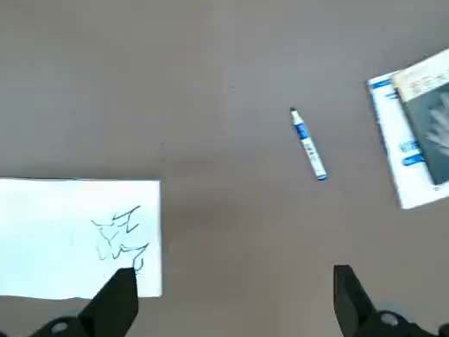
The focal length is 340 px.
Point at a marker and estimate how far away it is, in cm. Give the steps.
Position in the image: (299, 123)
Edges: (291, 107), (323, 180)
Size in the image = √((323 - 291)² + (180 - 107)²) = 80 px
Actual size ≈ 13.8 cm
Depth = focal length × actual size / size in the image = 340 × 13.8 / 80 = 58.6 cm
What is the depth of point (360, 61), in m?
0.574
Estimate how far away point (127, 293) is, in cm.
13.3
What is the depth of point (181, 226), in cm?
59.2
